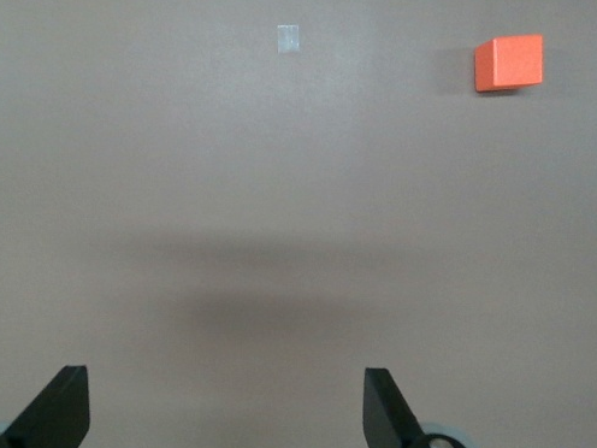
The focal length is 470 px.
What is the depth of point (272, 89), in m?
0.54
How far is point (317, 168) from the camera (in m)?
0.54
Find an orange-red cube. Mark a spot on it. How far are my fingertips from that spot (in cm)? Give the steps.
Where the fingertips would meet: pixel (228, 376), depth: about 16.4 cm
Orange-red cube: pixel (509, 62), depth: about 47.5 cm
Forward = object depth - fingertip depth = 47.5 - 16.4 = 31.1 cm
Right of the fingertips: about 26.9 cm
Down from the fingertips: about -20.4 cm
Straight-line distance = sqrt(forward^2 + right^2 + down^2) = sqrt(31.1^2 + 26.9^2 + (-20.4)^2) = 45.9 cm
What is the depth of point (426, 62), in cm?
52.3
